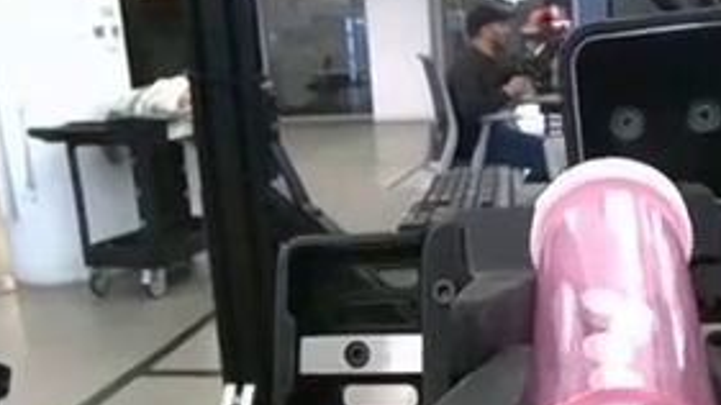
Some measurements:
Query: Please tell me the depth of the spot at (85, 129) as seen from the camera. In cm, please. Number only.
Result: 411
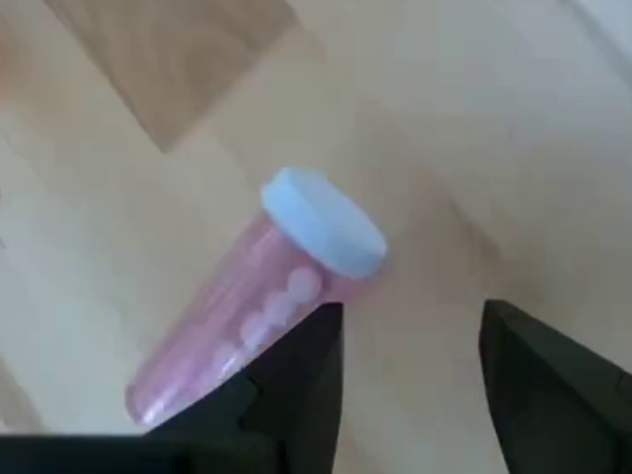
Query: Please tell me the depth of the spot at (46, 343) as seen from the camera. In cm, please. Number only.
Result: 15
